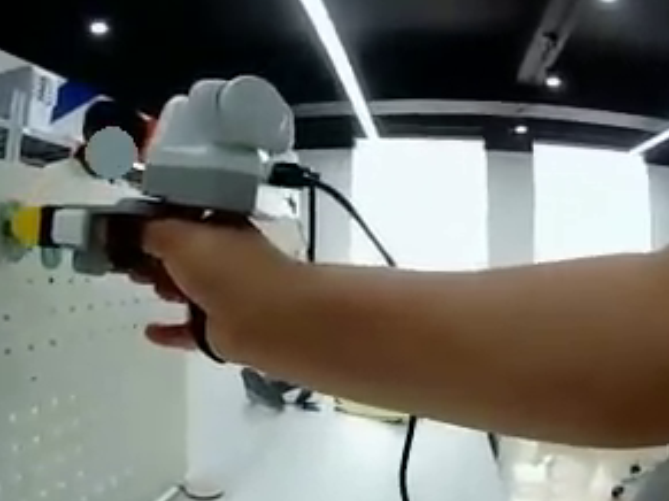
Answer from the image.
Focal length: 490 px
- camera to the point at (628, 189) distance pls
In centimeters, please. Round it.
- Approx. 536 centimeters.
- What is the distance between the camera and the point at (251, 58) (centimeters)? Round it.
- Approx. 424 centimeters.
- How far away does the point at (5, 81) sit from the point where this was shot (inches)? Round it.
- Approx. 92 inches.
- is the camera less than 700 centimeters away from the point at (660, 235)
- Yes.
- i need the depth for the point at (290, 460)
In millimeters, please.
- Approx. 683 millimeters.
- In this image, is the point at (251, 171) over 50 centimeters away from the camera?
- No.
